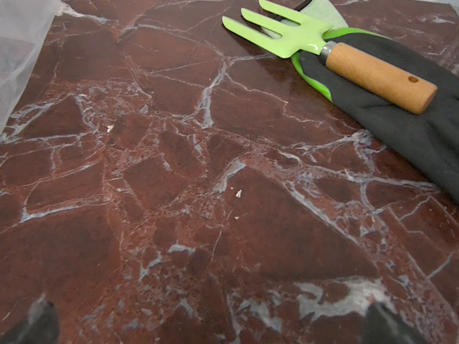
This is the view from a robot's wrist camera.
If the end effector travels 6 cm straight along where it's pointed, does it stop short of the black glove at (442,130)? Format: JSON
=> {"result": true}
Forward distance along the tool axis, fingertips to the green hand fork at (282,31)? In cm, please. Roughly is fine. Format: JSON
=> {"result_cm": 24}
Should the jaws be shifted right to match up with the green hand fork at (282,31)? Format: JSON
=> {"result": true}
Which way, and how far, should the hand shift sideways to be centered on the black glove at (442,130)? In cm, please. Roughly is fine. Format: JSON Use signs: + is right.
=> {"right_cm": 16}
